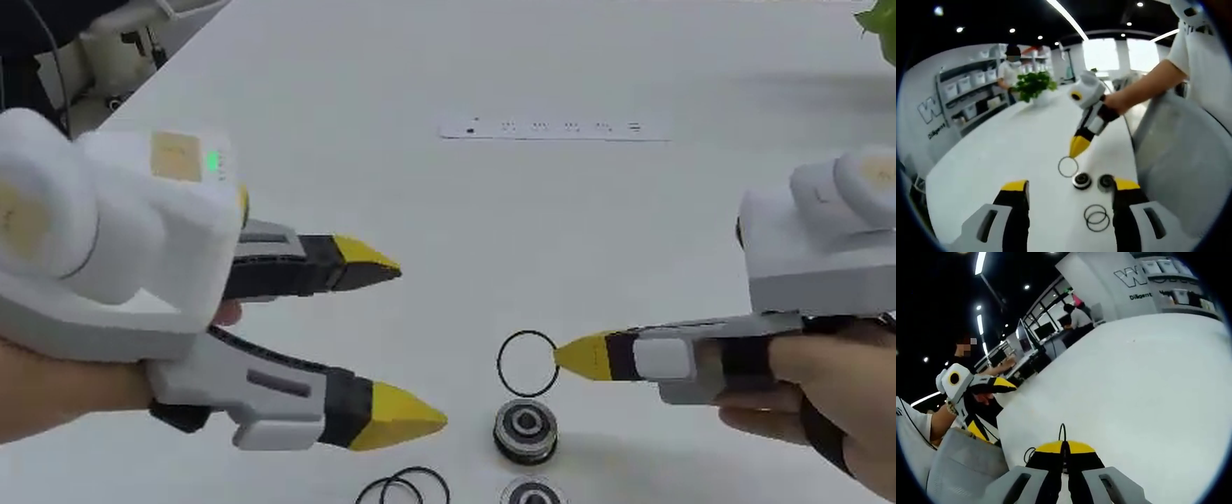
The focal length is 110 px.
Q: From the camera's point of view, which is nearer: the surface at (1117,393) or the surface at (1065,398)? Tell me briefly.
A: The surface at (1117,393), I think.
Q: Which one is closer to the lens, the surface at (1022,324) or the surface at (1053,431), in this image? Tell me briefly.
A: The surface at (1053,431), I think.
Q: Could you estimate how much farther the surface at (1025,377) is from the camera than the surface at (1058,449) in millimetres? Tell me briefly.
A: The surface at (1025,377) sits 3670 mm further back.
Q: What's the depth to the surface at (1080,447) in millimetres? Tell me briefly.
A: About 83 mm.
